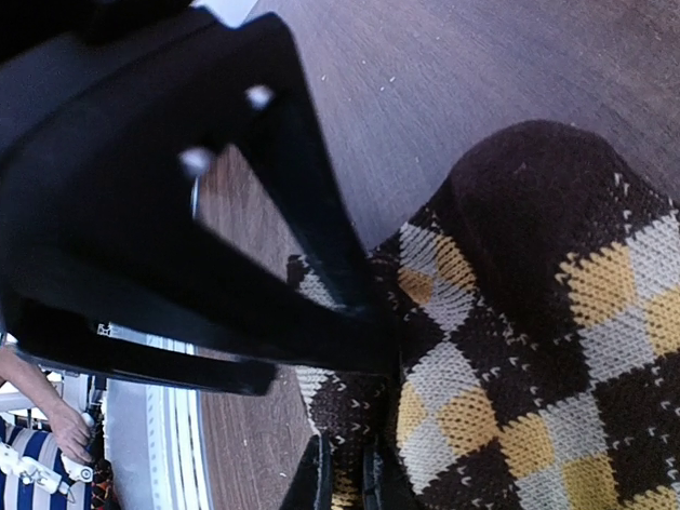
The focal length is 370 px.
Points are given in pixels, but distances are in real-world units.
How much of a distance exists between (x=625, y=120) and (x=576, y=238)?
37mm

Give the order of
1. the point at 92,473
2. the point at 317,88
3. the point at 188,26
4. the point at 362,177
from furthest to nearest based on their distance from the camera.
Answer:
the point at 92,473 > the point at 317,88 > the point at 362,177 > the point at 188,26

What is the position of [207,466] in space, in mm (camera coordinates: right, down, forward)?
(-77, 122, 178)

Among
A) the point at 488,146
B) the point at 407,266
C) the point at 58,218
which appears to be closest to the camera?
the point at 58,218

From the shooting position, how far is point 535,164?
0.060 meters

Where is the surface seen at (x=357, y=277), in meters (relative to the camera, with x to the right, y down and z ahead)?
(0.004, 0.005, 0.085)

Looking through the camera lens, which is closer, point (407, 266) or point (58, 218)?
point (58, 218)

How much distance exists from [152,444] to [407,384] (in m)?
0.288

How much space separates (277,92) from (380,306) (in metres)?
0.054

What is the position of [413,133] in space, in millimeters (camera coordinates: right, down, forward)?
(24, -40, 116)

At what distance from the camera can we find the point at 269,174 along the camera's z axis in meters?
0.076

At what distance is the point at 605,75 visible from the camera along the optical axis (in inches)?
2.61

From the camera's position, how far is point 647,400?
4.4 centimetres

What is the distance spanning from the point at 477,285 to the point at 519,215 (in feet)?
0.073

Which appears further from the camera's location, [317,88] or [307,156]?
[317,88]

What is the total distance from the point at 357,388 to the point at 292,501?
31 millimetres

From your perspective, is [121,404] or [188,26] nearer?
[188,26]

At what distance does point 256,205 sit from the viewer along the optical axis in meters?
0.198

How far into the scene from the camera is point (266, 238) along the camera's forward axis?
0.179 m

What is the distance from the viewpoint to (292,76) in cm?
7.1

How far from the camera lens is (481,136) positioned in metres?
0.094

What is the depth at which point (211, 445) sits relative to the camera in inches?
7.03

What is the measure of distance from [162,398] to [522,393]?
0.276 meters
